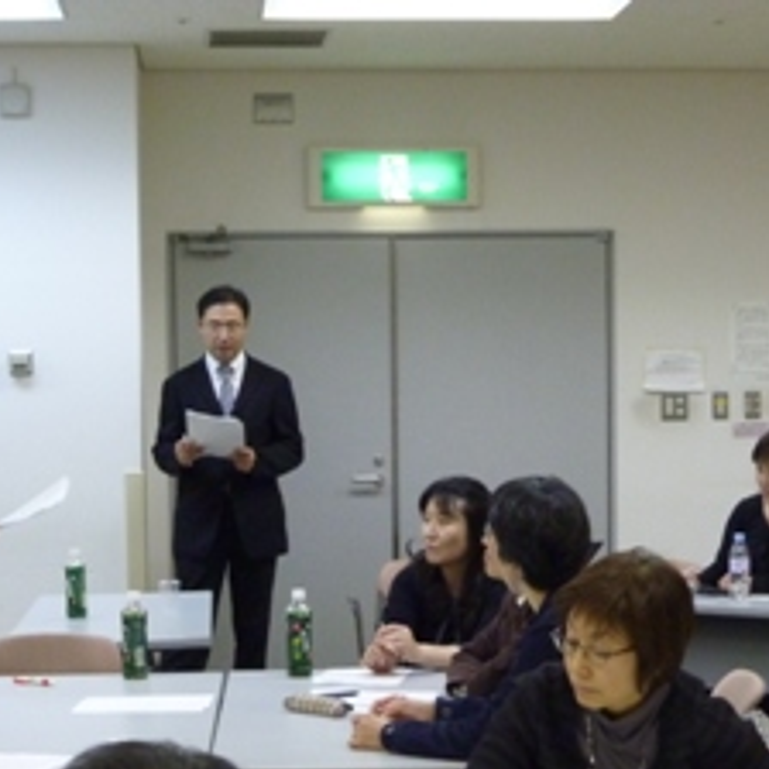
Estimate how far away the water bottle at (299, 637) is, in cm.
588.3
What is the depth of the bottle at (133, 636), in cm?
581.9
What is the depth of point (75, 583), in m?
7.316
